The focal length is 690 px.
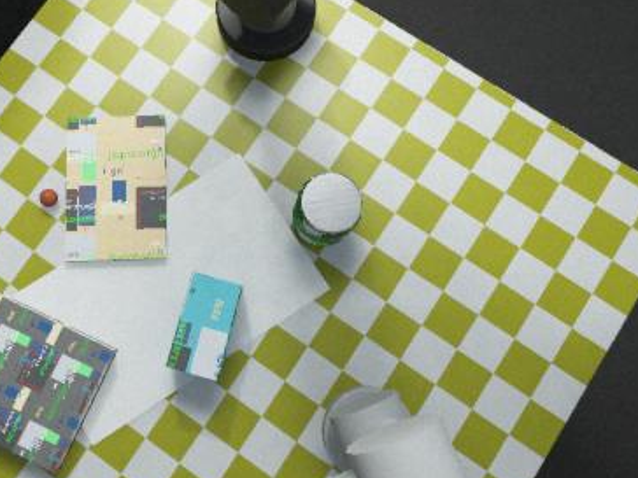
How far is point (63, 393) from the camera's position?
33.71 inches

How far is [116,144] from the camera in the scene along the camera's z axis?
92.8 centimetres

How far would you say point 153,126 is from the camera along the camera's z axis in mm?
937

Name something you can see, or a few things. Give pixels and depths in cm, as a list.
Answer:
- box (204,326): 84.2 cm
- book (116,188): 92.0 cm
- jar (326,209): 84.6 cm

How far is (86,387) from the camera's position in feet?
2.821

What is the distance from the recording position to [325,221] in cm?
84.4

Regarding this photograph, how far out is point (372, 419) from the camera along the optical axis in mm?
795

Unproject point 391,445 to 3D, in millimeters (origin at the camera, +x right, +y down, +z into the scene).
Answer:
(56, 165, 577)

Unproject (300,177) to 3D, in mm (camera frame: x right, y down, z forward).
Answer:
(-26, -86, 961)

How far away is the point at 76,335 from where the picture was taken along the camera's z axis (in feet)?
2.844

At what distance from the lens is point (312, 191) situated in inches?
33.37
